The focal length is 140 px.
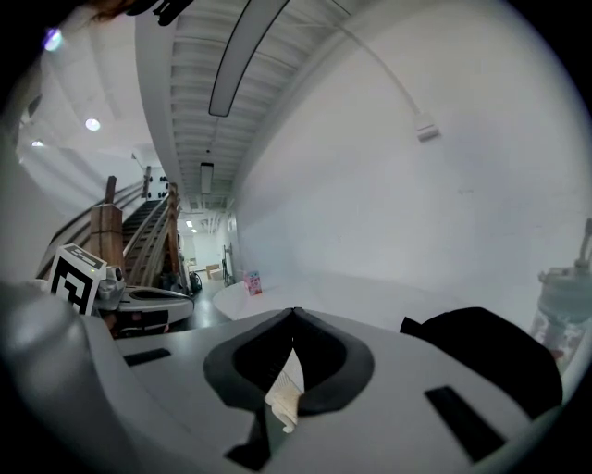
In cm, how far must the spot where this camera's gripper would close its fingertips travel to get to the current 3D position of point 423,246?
56.1

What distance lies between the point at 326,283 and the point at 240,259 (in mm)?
2295

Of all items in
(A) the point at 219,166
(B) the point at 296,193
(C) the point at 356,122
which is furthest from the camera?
(A) the point at 219,166

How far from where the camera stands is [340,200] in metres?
0.698

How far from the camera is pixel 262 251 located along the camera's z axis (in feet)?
5.346

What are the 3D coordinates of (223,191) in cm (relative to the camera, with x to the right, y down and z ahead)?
(-175.4, -111.3, 304.9)

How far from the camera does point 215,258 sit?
4.068m

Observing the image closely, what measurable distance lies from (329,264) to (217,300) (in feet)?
2.010

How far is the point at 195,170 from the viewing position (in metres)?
2.169

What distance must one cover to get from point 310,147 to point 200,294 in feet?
11.429

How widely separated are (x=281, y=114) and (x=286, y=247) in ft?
4.198

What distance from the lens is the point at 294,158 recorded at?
0.988 m

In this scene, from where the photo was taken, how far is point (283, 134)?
3.553 ft

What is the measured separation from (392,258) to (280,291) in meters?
0.507

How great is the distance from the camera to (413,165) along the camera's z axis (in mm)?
402

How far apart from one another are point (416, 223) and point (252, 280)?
705mm

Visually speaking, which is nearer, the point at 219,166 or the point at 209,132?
the point at 209,132

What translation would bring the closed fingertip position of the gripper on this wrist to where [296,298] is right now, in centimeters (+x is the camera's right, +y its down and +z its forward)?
(0.7, 18.5, 41.2)

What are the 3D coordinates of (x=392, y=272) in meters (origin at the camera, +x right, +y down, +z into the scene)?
(0.402, 0.147, 0.508)

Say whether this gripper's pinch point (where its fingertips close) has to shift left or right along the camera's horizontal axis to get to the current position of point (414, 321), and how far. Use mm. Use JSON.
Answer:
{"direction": "right", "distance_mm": 239}

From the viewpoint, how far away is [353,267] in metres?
0.667

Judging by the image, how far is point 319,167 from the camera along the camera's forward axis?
795 mm

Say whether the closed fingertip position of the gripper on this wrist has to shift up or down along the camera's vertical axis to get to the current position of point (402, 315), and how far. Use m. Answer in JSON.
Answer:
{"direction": "down", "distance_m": 0.152}

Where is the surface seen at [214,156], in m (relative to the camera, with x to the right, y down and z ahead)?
(-1.391, -1.364, 1.975)

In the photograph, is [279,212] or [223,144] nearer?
[279,212]

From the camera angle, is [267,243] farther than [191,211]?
No

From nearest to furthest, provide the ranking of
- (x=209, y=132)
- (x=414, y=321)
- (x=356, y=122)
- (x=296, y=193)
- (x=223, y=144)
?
(x=414, y=321) → (x=356, y=122) → (x=296, y=193) → (x=209, y=132) → (x=223, y=144)
